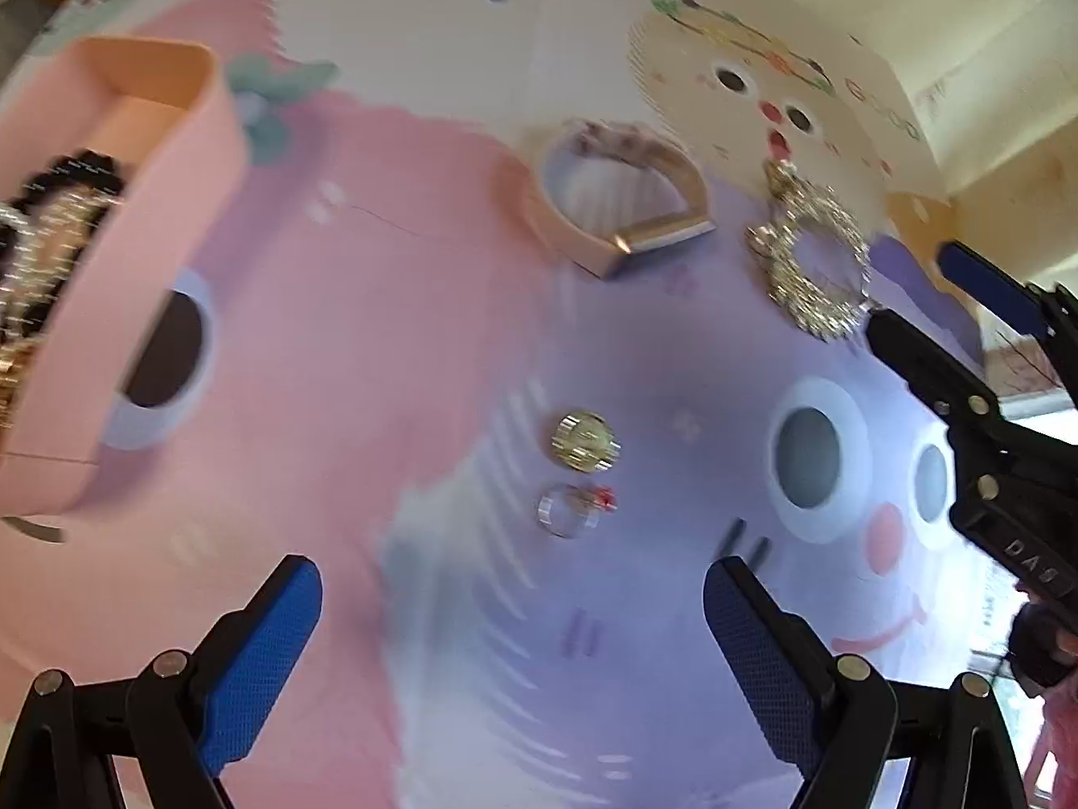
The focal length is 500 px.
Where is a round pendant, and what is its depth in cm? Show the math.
Pixel: (583, 441)
Opposite edges: (573, 469), (600, 416)
Size in the image = √((600 − 573)² + (469 − 416)²) = 59 px
True size ≈ 1.9 cm
Distance from the camera = focal length × true size ÷ size in the image = 500 × 1.9 ÷ 59 = 16.1 cm
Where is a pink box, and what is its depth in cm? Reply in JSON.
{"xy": [154, 104], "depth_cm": 14.3}
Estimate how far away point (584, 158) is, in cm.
17.0
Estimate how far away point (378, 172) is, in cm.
15.7
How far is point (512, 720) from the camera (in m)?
0.143
